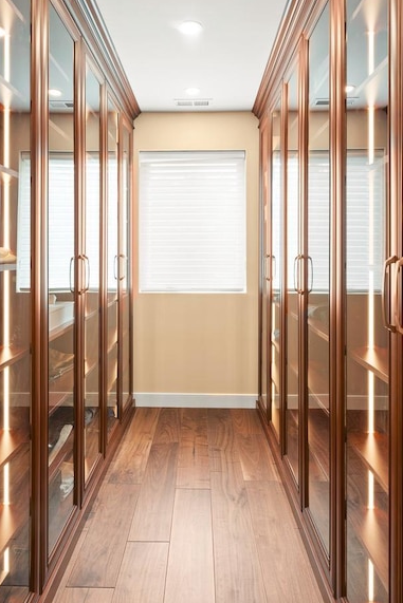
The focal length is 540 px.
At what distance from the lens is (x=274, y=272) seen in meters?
3.62

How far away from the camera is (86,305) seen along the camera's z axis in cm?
266

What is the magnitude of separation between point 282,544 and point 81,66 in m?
2.40

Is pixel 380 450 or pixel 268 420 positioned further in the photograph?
pixel 268 420

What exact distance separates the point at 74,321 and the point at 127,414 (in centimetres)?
203

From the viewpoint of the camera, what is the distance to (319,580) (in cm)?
223

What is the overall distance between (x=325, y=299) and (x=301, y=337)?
428 millimetres

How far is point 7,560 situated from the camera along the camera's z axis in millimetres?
1729

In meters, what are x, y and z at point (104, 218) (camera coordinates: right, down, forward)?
(-0.57, -0.49, 3.12)

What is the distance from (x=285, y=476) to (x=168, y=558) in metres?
0.96

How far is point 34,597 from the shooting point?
1.97m

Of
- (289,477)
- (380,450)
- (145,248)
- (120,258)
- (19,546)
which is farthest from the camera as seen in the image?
(145,248)

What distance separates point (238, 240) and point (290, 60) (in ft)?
6.60

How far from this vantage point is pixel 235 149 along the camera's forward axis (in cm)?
453

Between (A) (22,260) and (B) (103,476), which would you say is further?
(B) (103,476)

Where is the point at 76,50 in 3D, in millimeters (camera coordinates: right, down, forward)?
(-579, -1167, 2397)

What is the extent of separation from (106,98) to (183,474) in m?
2.31

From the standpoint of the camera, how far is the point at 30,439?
75.0 inches

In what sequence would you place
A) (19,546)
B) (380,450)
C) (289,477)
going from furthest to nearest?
(289,477)
(19,546)
(380,450)

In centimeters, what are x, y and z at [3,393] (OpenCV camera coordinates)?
(-61, 28, 166)

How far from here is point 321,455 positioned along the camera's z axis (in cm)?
227

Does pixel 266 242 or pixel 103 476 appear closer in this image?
pixel 103 476

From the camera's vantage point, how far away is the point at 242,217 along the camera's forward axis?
4.59 m
